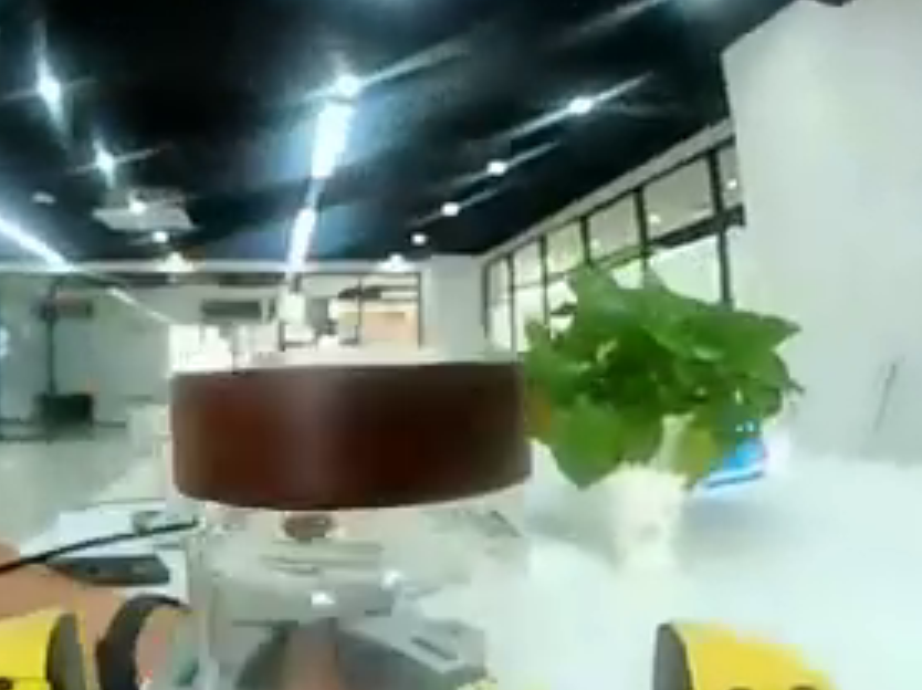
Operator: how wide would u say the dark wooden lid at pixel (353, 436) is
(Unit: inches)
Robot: about 0.9 in
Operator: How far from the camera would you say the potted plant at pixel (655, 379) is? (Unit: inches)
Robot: about 25.9 in
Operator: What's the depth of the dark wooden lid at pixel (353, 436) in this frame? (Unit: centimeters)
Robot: about 11.7 cm
